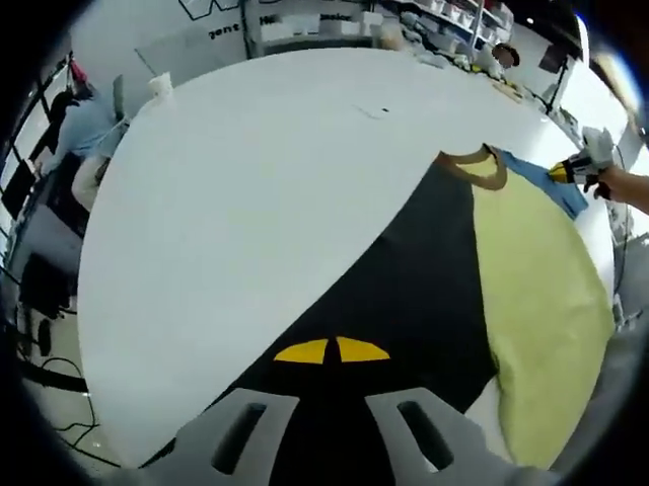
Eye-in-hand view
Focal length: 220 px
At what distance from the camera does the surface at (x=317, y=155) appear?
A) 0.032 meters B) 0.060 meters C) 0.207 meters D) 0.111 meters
C)

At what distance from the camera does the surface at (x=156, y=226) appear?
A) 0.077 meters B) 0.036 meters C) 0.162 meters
C)

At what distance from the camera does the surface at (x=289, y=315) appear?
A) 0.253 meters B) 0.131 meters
B)

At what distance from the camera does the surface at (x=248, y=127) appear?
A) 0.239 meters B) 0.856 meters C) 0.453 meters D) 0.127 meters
A)

